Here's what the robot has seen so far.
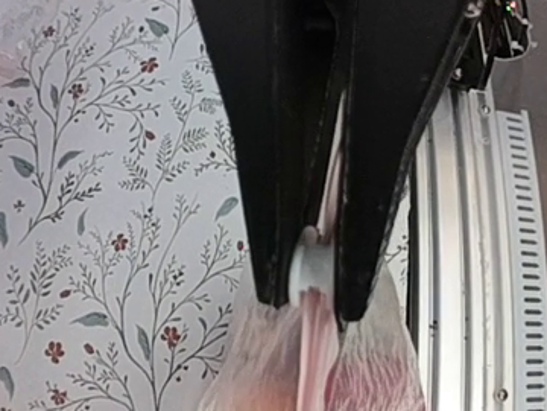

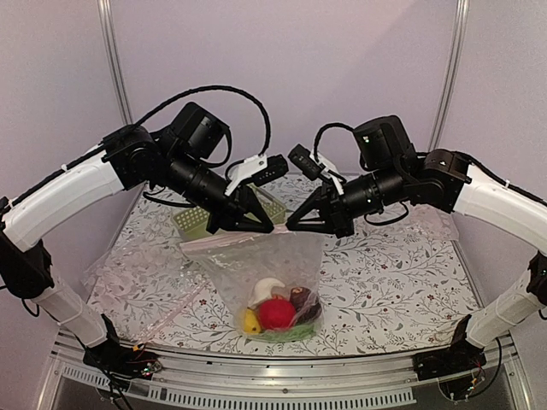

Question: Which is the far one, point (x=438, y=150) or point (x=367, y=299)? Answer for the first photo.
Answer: point (x=438, y=150)

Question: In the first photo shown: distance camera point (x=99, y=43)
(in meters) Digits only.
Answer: 0.493

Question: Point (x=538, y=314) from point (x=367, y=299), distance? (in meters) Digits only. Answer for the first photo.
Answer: 0.399

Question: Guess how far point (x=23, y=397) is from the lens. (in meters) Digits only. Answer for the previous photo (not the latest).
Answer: 0.361

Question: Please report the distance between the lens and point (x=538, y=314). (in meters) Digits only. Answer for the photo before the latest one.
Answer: 0.411

